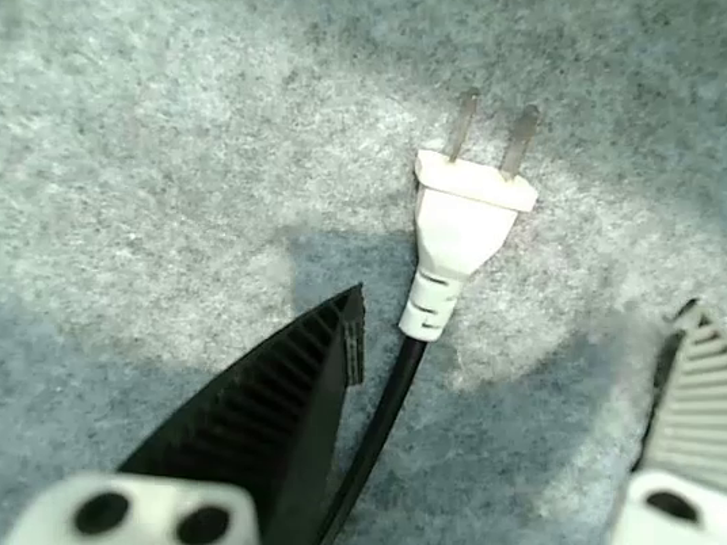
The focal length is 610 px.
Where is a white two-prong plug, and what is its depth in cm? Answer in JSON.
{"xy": [469, 202], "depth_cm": 13.0}
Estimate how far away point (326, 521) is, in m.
0.157
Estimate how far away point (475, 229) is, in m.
0.131
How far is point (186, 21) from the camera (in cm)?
11.5
